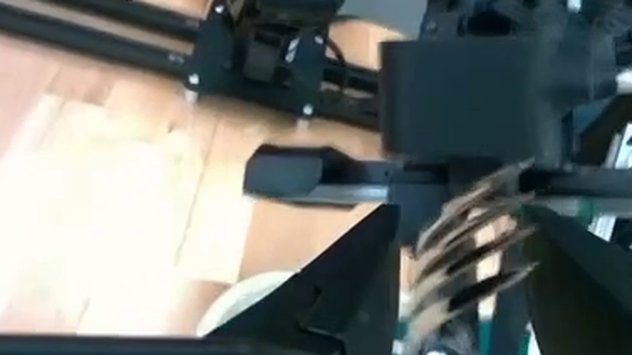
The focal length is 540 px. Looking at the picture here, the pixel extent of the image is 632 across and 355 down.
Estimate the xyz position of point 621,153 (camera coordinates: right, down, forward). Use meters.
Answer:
(0.309, -0.023, 0.513)

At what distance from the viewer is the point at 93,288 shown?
404 millimetres

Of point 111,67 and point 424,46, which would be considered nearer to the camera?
point 424,46

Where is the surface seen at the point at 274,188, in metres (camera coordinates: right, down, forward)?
(-0.015, 0.004, 0.207)

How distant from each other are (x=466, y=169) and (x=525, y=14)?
0.058 metres

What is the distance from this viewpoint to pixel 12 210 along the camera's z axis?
0.422 metres

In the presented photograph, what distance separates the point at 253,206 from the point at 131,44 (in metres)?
0.195

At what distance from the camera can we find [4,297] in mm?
388

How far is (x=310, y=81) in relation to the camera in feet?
1.754

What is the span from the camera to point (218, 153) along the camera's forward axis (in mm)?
495

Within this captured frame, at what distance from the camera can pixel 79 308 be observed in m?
0.394

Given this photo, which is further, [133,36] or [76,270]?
[133,36]

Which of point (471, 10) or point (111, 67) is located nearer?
point (471, 10)

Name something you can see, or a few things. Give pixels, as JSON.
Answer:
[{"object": "fork", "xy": [463, 243]}]

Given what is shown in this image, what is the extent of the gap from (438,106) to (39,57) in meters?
0.460

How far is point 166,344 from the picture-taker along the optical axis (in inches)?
1.52

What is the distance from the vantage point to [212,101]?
52.7cm

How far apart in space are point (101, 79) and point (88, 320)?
22.0cm
